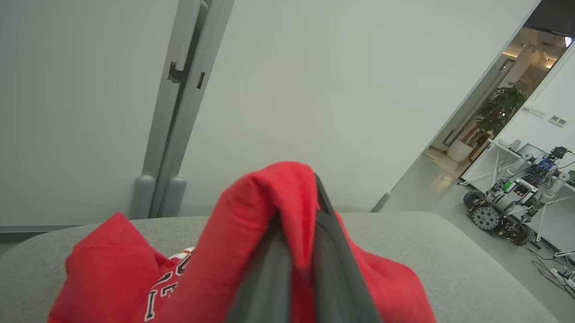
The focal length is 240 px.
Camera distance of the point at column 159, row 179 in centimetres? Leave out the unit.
57.4
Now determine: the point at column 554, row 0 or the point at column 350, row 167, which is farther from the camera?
point at column 554, row 0
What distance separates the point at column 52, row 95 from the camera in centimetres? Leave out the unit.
39.0
